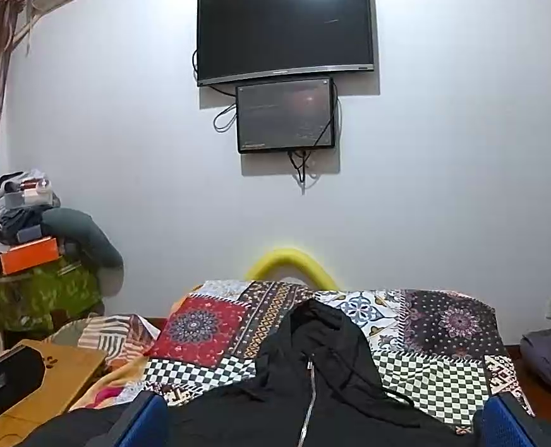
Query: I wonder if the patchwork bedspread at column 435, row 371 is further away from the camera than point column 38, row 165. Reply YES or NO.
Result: NO
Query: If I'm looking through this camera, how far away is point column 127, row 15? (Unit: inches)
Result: Its depth is about 64.9 inches.
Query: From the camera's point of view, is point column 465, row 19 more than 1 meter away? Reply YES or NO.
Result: YES
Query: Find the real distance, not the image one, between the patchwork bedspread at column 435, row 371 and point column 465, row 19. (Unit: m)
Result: It comes to 1.414 meters.
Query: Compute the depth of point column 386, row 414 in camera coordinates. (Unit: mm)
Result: Estimated at 495 millimeters.
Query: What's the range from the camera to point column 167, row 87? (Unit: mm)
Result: 1659 millimeters or so.
